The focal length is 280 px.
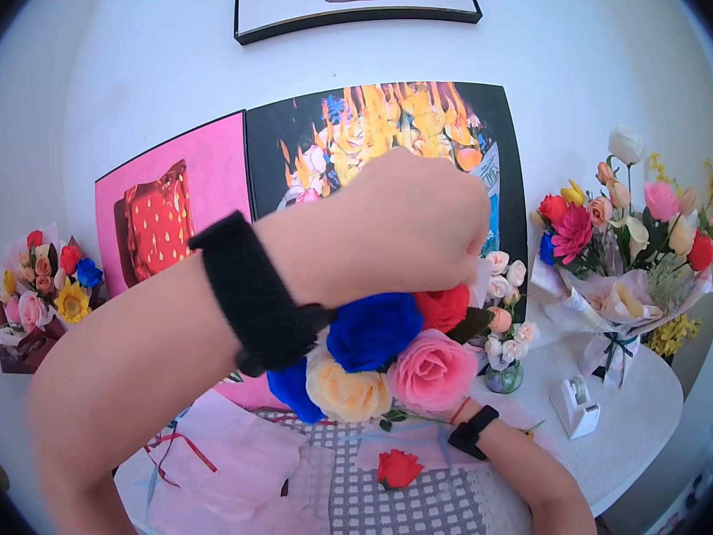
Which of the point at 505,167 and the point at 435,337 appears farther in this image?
the point at 505,167

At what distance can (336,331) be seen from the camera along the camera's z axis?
0.16 metres

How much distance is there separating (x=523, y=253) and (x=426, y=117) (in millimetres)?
290

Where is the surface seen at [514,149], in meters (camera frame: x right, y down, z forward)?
(0.277, -0.205, 0.390)

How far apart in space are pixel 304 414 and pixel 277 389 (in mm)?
29

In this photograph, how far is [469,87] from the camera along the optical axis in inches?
14.46

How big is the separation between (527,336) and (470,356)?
304 millimetres

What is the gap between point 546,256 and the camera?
1.237 feet

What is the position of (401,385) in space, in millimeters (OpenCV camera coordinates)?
(27, 72, 154)

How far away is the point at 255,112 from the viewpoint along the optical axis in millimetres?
385

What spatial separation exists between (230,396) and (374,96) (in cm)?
61.0

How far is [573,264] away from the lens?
0.35 metres

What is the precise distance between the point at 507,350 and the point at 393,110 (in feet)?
1.40

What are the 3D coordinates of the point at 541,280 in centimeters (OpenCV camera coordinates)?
(31.6, 2.4, 39.1)

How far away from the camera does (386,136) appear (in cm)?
39.1

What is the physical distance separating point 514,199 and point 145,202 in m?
0.69

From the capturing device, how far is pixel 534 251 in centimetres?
43.0

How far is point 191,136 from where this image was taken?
1.280 ft

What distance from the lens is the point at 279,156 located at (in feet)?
1.32

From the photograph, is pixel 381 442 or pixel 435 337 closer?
pixel 435 337
